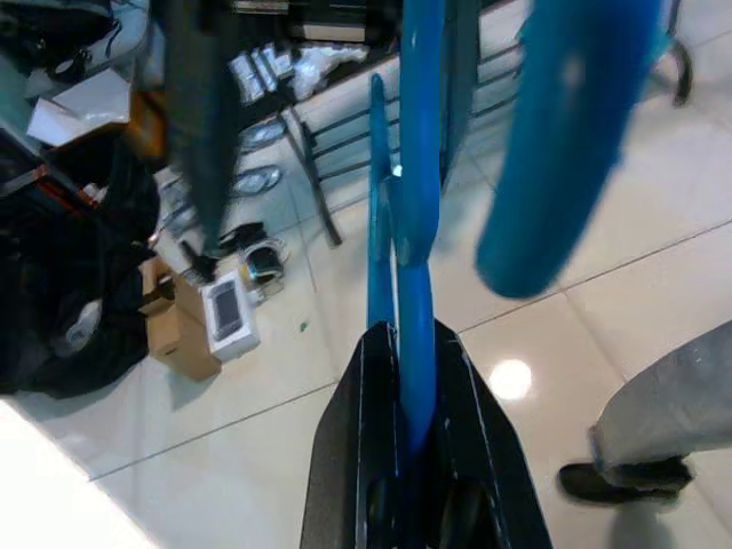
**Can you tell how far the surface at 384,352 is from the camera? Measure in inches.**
~3.3 inches

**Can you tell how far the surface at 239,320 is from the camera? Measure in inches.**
~47.9 inches

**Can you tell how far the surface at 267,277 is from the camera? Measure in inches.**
~51.5 inches

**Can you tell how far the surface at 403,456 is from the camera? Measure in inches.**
~2.7 inches

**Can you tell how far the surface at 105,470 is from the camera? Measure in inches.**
~46.0 inches

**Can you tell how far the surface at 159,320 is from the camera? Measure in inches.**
~44.8 inches

